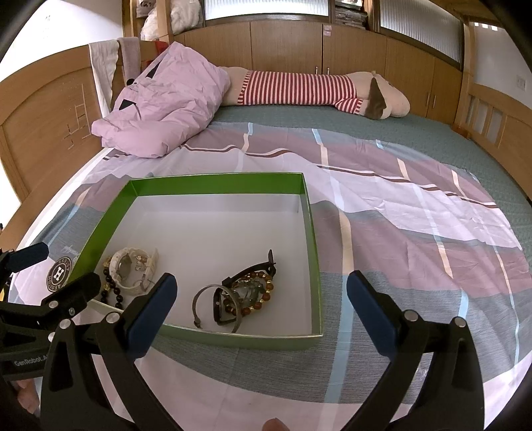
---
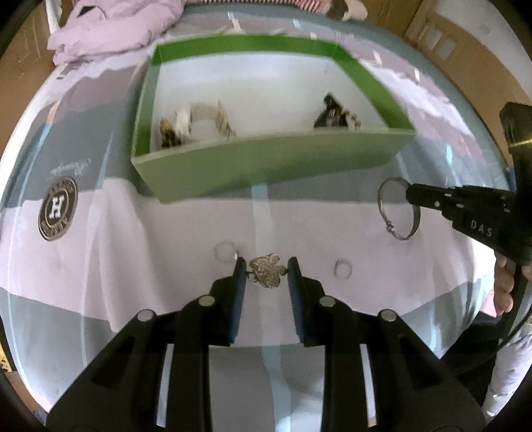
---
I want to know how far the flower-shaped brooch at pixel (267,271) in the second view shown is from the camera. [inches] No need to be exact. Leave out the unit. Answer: 5
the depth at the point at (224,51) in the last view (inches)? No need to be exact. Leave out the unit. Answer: 8
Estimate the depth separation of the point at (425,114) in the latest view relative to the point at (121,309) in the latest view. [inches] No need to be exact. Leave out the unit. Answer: 8
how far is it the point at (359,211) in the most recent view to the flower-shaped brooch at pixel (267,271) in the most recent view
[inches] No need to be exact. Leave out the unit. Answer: 5
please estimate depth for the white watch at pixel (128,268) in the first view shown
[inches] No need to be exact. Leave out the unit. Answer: 9
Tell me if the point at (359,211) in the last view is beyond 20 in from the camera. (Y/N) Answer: N
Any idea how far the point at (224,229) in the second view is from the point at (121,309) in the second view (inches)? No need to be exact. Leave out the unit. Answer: 4
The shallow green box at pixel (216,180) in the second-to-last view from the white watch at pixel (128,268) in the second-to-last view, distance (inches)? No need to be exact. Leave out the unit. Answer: 7
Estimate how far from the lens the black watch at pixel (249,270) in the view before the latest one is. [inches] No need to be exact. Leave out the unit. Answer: 9
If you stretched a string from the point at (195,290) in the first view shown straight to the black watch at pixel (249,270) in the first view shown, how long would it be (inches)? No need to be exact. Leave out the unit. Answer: 3
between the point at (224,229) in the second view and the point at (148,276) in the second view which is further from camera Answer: point at (224,229) in the second view
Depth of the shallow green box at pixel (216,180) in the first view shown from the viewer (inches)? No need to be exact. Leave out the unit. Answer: 11
